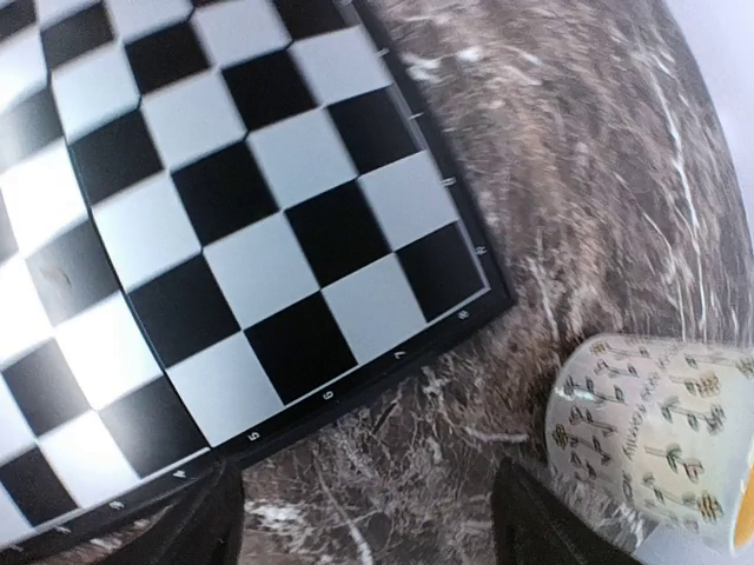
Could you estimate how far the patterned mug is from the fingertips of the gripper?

About 12.1 centimeters.

